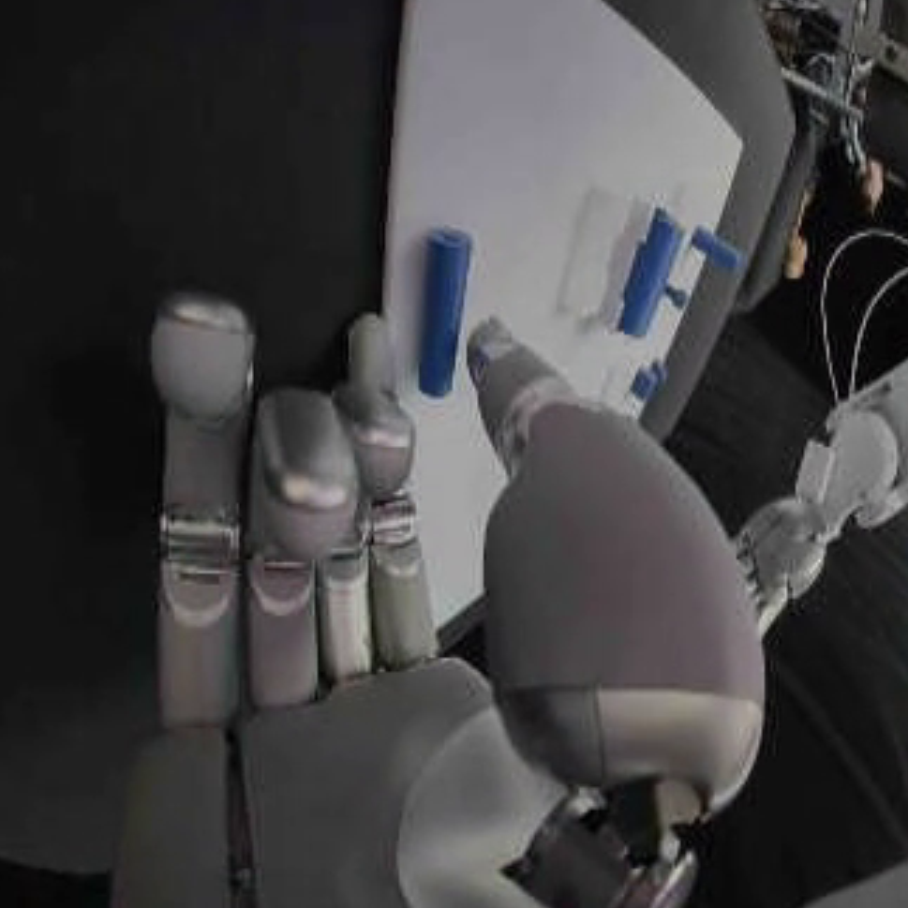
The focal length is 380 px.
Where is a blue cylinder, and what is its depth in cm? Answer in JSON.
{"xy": [653, 265], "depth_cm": 17.8}
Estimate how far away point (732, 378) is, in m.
1.77
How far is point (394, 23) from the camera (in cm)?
7.6
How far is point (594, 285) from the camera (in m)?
0.20
